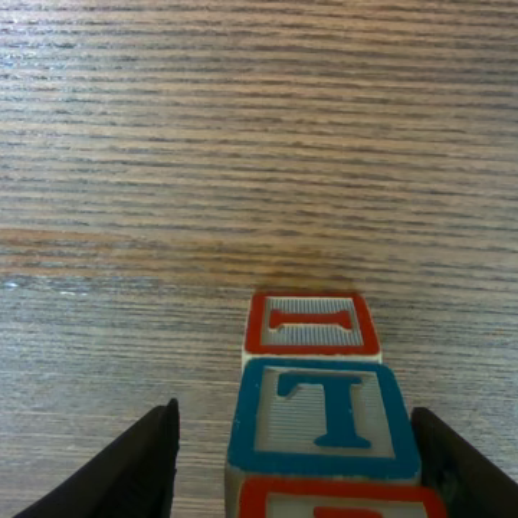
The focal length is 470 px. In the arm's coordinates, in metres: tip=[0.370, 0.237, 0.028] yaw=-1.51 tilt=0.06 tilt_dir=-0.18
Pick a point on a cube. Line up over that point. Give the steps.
Cube: at (307, 325)
Going straight down, the gripper lands at: (290, 333)
Error right in the picture ≈ 0.005 m
Error up in the picture ≈ 0.013 m
Picture right, in the arm's axes = (cos(yaw), sin(yaw)) = (cos(-1.51), sin(-1.51)) = (0.061, -0.998)
Picture up, in the arm's axes = (-sin(yaw), cos(yaw)) = (0.998, 0.061)
Move = error right × picture right + error up × picture up = 0.005 × (0.061, -0.998) + 0.013 × (0.998, 0.061) = (0.013, -0.004) m
Target = tip + move = (0.370, 0.237) + (0.013, -0.004) = (0.383, 0.233) m
Length of the move = √(0.013² + (-0.004)²) = 0.014 m
Lined up already (within 0.02 m)? 0.014 < 0.02, so yes
